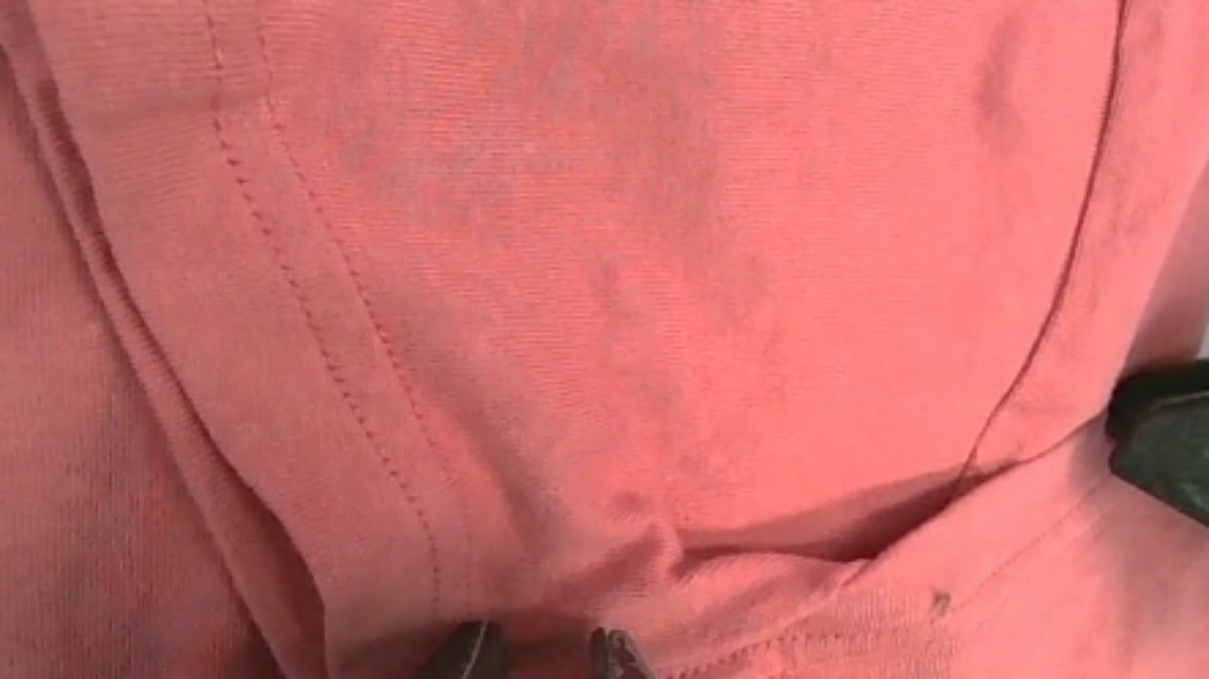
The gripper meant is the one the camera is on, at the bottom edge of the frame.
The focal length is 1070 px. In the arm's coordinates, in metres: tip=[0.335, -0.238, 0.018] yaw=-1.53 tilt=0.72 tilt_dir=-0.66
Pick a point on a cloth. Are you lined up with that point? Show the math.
Cloth: pixel (290, 244)
Where the gripper would land, going straight down: (542, 647)
Offset right in the picture: about -0.031 m
Offset up in the picture: about 0.056 m
Picture right, in the arm's axes = (cos(yaw), sin(yaw)) = (cos(-1.53), sin(-1.53)) = (0.041, -0.999)
Picture up, in the arm's axes = (-sin(yaw), cos(yaw)) = (0.999, 0.041)
Move = offset right * picture right + offset up * picture up = -0.031 * (0.041, -0.999) + 0.056 * (0.999, 0.041) = (0.055, 0.033) m
Target = tip + move = (0.335, -0.238) + (0.055, 0.033) = (0.390, -0.205) m
Distance to move = sqrt(0.055^2 + 0.033^2) = 0.064 m
Lined up (within 0.02 m)? 0.064 >= 0.02, so no
